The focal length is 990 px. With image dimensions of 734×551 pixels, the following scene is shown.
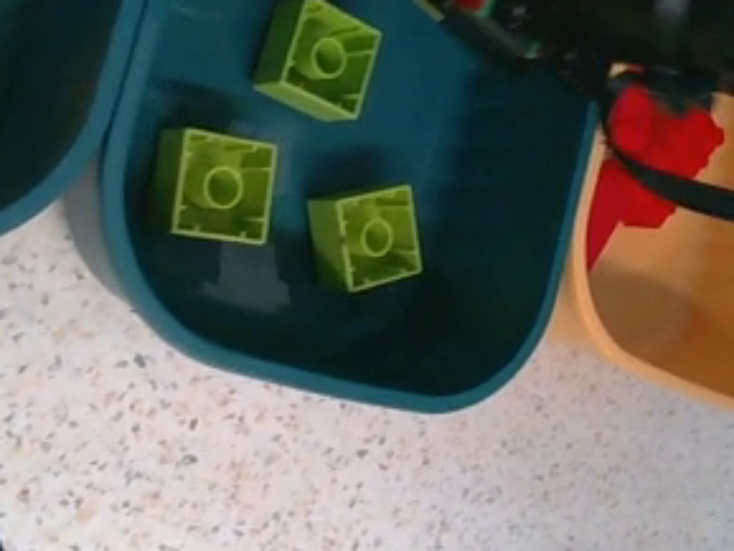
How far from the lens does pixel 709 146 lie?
1.474 ft

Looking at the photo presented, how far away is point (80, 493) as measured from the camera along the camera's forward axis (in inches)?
12.21

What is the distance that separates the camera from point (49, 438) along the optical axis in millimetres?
303

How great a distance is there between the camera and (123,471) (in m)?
0.318

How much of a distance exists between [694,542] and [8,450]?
1.149 ft

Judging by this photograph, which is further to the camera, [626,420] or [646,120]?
[626,420]

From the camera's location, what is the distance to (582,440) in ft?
1.464

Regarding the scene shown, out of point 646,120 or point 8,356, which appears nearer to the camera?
point 8,356

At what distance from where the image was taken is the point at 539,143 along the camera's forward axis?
350mm

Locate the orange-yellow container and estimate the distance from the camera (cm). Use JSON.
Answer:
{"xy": [725, 298], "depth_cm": 46.4}

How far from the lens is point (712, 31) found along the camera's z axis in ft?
0.702

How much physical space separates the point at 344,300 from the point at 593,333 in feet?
0.290

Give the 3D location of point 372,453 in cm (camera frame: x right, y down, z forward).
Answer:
(0.2, 6.6, 37.6)

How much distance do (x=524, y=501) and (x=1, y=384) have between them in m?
0.228

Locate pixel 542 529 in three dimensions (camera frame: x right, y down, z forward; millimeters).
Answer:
(76, 110, 434)

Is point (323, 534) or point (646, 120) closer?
point (323, 534)

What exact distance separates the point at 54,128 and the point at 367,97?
141 mm

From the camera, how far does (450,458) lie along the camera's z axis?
400mm
